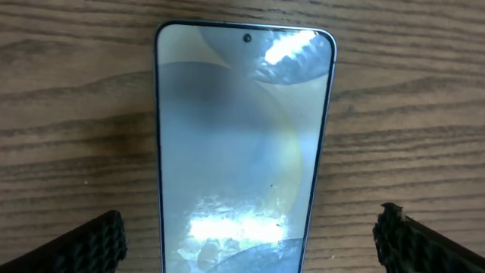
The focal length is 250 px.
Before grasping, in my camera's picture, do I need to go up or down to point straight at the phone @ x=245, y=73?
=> up
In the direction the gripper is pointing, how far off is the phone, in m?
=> 0.034
